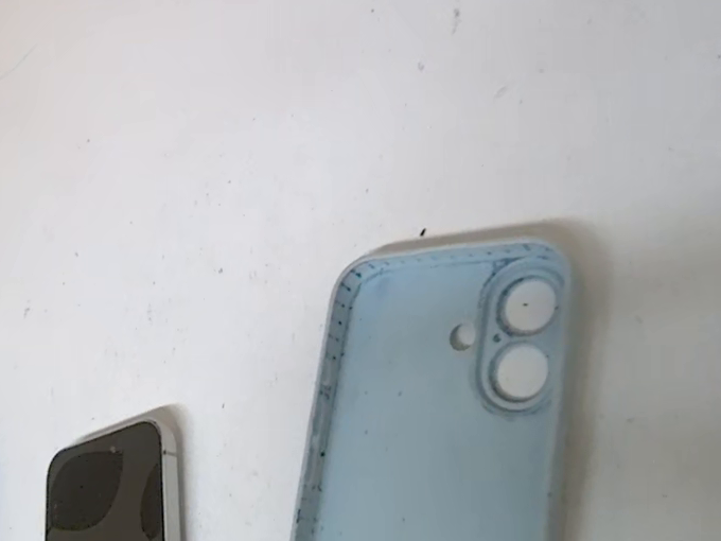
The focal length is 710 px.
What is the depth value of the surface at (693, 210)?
0.202 m
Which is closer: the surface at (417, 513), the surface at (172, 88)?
The surface at (417, 513)
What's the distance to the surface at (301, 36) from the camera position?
0.301 m
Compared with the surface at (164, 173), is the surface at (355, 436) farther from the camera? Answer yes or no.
No
